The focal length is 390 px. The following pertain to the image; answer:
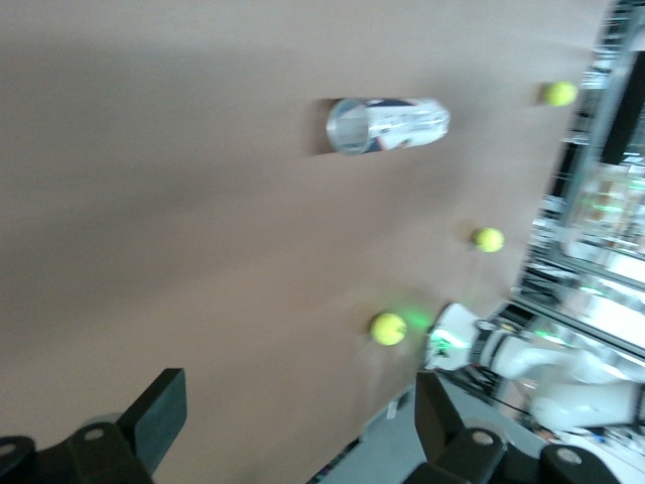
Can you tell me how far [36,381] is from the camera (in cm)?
38.3

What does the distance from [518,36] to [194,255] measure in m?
0.868

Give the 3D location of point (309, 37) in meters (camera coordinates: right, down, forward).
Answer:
(-0.019, -0.254, 0.473)

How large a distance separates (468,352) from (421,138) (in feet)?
2.394

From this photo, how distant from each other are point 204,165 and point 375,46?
0.314 m

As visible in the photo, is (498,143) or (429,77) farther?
(498,143)

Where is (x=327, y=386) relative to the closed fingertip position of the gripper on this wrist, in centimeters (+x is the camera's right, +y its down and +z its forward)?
(1.3, 22.7, 64.1)

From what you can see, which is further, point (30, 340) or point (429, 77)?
point (429, 77)

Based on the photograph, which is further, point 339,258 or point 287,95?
point 339,258

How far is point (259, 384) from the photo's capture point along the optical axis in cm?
64.1

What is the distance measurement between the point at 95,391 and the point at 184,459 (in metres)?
0.214

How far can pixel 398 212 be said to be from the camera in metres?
0.767

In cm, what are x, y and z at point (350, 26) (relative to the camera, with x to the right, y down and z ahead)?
(3.3, -29.1, 51.4)

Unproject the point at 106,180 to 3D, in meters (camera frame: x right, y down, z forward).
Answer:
(-0.206, -0.061, 0.365)

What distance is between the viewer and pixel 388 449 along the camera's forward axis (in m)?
1.045

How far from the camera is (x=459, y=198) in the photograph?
3.106 ft

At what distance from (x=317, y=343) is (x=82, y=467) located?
2.123ft

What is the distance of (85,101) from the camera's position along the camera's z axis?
13.00 inches

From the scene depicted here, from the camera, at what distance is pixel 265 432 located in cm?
70.2

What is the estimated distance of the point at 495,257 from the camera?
132.9 centimetres

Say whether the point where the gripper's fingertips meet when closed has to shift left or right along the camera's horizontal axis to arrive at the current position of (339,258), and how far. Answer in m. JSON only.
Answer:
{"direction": "right", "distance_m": 0.034}

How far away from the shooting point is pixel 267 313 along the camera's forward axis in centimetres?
59.3

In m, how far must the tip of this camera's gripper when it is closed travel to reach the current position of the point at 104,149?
0.309

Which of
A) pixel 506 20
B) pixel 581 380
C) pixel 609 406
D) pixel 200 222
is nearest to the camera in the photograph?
pixel 200 222

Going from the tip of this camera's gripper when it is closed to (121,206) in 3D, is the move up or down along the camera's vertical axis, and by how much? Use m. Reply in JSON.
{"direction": "up", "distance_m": 0.102}

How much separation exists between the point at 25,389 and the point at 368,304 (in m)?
0.575

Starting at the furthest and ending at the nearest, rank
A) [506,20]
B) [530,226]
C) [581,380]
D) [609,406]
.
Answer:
[530,226]
[581,380]
[609,406]
[506,20]
